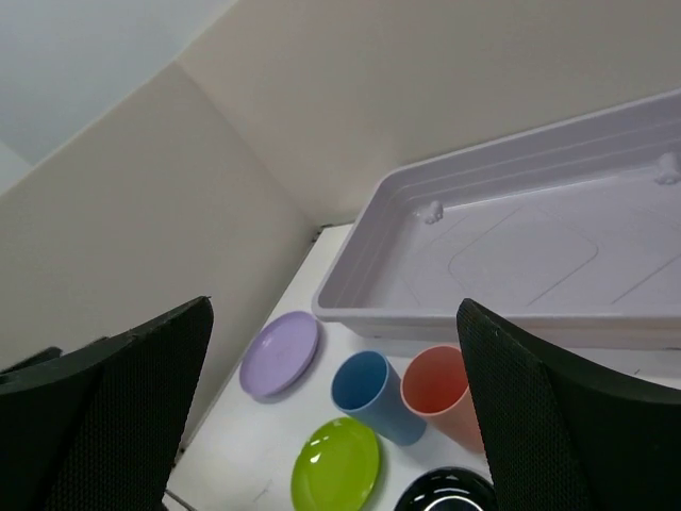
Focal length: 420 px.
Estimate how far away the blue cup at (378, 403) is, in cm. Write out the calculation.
True size ≈ 7.2 cm
Edge pixels: (366, 425), (396, 375)
Size in the image = √((396 - 366)² + (425 - 375)²) = 58 px
Depth = focal length · true size / size in the image = 420 · 7.2 / 58 = 52.1 cm
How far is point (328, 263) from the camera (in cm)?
102.0
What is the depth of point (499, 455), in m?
0.106
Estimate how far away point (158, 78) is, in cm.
92.2
